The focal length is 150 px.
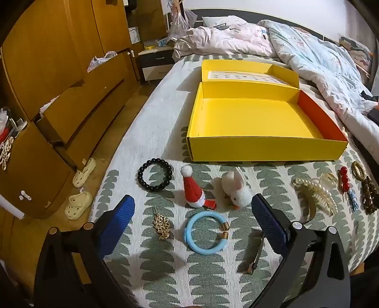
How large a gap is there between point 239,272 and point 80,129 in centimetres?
97.4

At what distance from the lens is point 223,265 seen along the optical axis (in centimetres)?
14.5

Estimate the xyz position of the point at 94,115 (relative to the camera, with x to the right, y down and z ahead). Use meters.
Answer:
(-0.643, -0.258, 0.799)

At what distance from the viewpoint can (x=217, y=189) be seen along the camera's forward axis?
231 millimetres

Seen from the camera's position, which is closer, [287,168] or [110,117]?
[287,168]

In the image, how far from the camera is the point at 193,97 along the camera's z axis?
16.20 inches

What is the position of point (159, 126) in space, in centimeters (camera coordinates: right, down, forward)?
(-7.4, -6.7, 34.5)

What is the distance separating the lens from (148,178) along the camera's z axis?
25.5cm

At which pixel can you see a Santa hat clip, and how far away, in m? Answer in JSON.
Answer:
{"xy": [193, 187], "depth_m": 0.190}

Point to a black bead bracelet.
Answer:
[154, 178]

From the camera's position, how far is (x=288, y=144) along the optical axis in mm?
203

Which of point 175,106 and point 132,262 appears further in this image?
point 175,106

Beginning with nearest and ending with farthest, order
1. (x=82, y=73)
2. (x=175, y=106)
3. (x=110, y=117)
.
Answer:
(x=175, y=106)
(x=82, y=73)
(x=110, y=117)

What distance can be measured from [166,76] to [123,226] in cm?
71.9

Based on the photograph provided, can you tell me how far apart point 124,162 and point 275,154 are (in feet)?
1.004

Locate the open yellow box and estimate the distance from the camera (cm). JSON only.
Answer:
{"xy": [251, 118], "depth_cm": 32.7}

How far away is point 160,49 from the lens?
1249mm

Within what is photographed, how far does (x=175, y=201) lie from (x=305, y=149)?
0.243 m

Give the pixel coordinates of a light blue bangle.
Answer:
(206,233)

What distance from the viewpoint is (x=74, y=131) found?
2.012 ft

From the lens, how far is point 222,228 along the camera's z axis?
18.7cm
